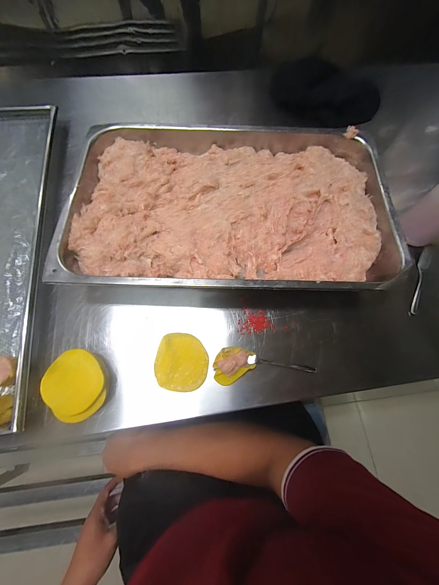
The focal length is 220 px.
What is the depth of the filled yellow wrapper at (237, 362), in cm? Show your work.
Endpoints: (213, 366), (255, 366)
Real size ≈ 6.2 cm
Size in pixels = 255 − 213 = 42 px
Depth = focal length × real size / size in pixels = 220 × 6.2 / 42 = 32.5 cm
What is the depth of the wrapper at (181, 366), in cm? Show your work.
Endpoints: (181, 333), (181, 392)
Real size ≈ 8.9 cm
Size in pixels = 392 − 333 = 59 px
Depth = focal length × real size / size in pixels = 220 × 8.9 / 59 = 33.2 cm
